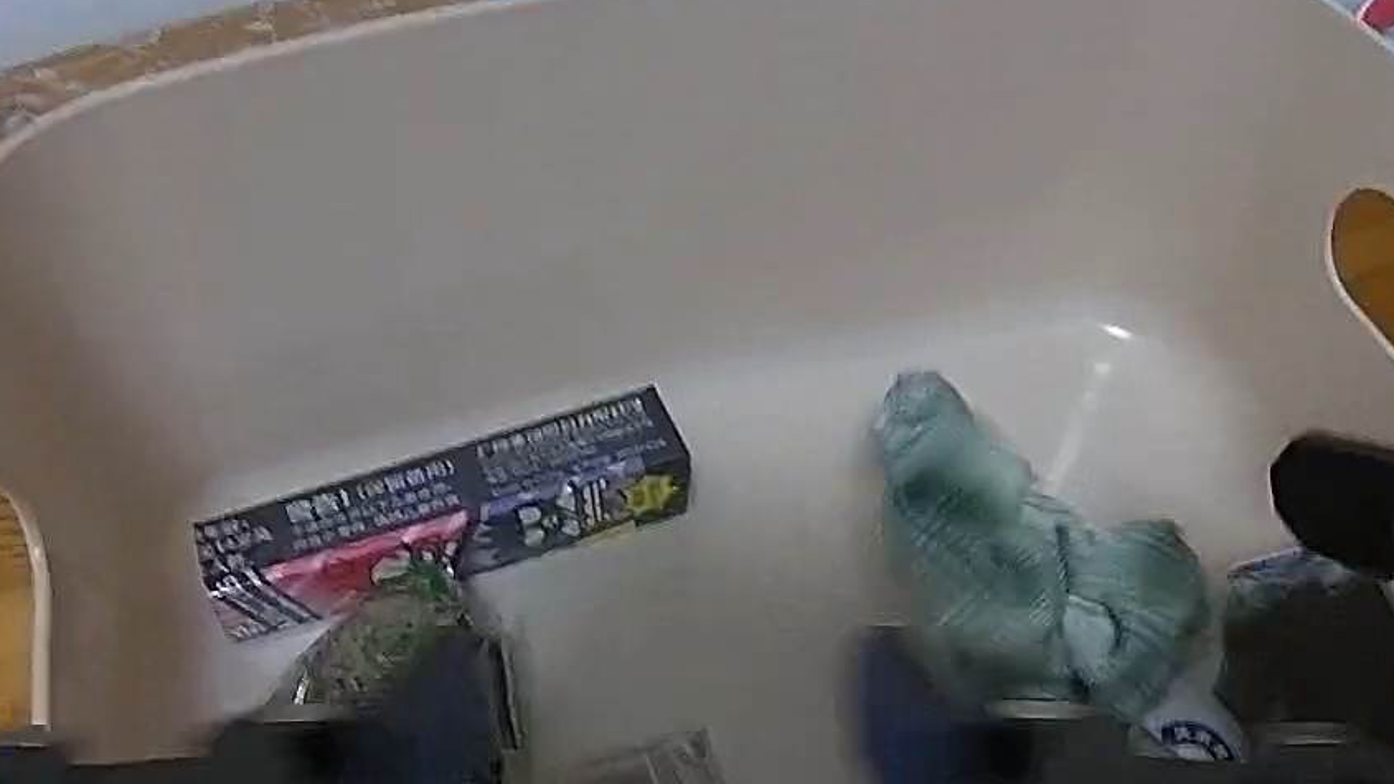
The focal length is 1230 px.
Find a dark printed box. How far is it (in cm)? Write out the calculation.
Pixel: (485, 504)
Endpoints: (205, 585), (683, 445)
Apparent span = √((683 - 205)² + (585 - 445)²) = 498 px
Real span ≈ 11.0 cm
Distance = focal length · real span / apparent span = 1230 · 11.0 / 498 = 27.2 cm
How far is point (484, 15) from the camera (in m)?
0.232
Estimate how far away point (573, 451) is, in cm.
27.5
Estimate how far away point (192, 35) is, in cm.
46.5
